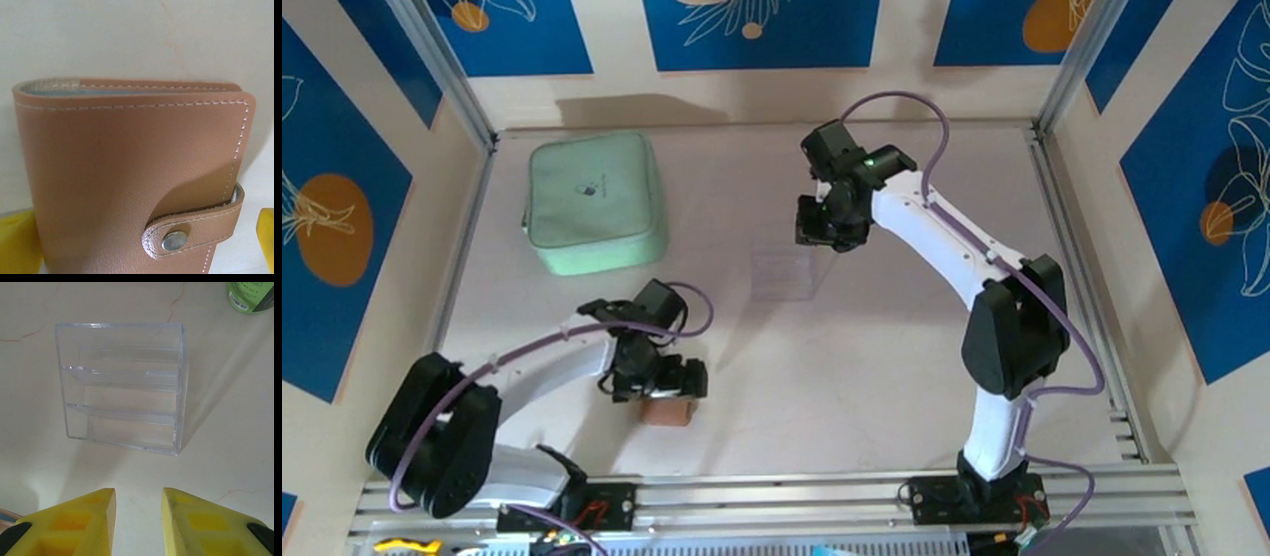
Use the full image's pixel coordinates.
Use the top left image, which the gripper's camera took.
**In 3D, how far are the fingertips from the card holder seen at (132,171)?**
3.4 centimetres

